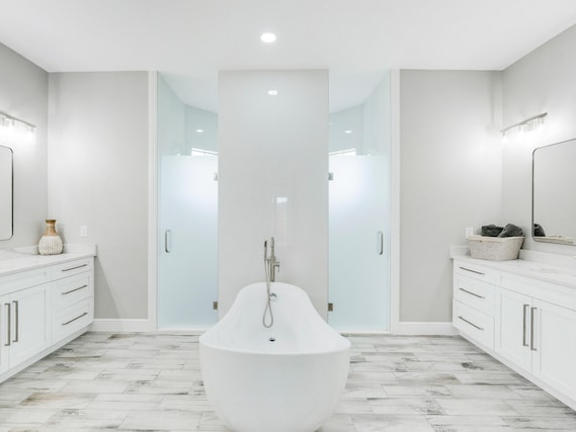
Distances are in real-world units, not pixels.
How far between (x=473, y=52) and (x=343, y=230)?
76.8 inches

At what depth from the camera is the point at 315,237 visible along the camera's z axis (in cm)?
342

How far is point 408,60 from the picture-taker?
3.31 m

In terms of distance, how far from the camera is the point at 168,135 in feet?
12.3

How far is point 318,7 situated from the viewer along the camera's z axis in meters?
2.44

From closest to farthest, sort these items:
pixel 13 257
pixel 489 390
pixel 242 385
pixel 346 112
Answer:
pixel 242 385 < pixel 489 390 < pixel 13 257 < pixel 346 112

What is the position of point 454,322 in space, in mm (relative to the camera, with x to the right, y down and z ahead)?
(1563, 1003, 3433)

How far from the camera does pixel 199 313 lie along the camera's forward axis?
12.0 ft

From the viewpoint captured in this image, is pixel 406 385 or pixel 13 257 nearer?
pixel 406 385

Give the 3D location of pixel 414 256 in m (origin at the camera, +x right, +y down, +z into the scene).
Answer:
(1.23, 0.39, 3.52)

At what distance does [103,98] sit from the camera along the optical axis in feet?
11.4

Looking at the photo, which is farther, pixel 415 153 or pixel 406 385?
pixel 415 153

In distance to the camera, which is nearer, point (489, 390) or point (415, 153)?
point (489, 390)

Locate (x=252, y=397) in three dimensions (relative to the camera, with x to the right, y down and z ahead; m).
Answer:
(-0.16, 0.79, 1.55)

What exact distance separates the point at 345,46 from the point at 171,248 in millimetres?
2498

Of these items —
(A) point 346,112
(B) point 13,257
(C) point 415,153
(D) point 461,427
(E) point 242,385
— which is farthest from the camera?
(A) point 346,112

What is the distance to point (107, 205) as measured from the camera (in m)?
3.46

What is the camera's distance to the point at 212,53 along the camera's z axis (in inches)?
121

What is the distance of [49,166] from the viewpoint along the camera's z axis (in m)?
3.44

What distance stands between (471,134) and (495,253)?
1.19 m

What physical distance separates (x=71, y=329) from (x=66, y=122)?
1.99m

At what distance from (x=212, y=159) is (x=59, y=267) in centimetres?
168

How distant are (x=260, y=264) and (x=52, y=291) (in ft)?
5.76
